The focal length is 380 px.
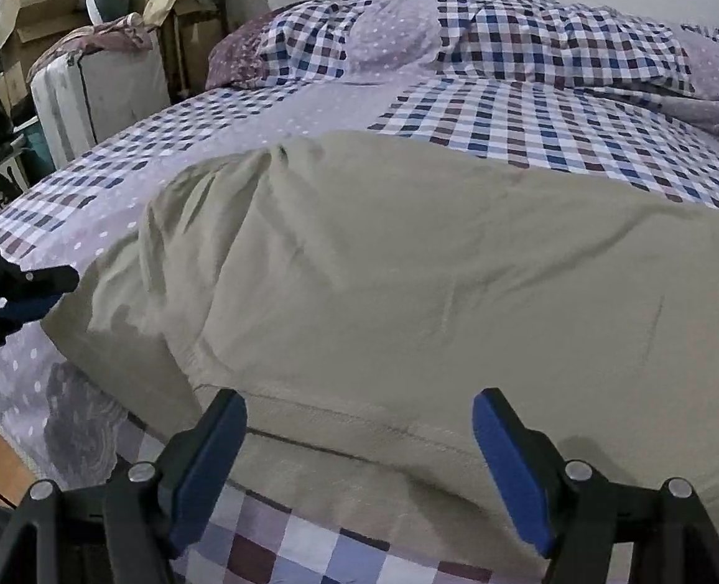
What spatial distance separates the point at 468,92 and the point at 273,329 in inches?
24.59

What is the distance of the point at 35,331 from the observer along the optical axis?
228 millimetres

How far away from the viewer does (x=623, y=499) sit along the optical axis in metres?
0.061

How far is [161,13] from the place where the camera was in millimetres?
937

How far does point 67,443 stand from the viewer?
7.45 inches

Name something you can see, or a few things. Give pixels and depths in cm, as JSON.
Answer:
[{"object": "checked bedspread", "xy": [344, 583], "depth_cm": 14.1}, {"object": "rumpled checked duvet", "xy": [555, 36], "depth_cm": 63.8}, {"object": "beige garment", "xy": [431, 285], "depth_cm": 20.9}]

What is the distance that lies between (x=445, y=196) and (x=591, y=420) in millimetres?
189

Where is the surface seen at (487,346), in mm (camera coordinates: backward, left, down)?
(-180, -63, 27)

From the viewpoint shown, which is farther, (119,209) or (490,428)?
(119,209)

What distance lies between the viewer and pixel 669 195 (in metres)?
0.324

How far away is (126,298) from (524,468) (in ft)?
0.832

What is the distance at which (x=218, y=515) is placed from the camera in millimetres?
163

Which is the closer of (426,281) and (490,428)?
(490,428)

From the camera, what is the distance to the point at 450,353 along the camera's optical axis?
0.181 m

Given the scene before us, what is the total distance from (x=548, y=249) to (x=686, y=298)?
10.1 centimetres

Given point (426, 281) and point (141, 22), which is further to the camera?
point (141, 22)

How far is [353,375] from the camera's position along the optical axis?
18.0 centimetres

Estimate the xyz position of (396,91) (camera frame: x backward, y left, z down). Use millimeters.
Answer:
(-656, -70, -381)
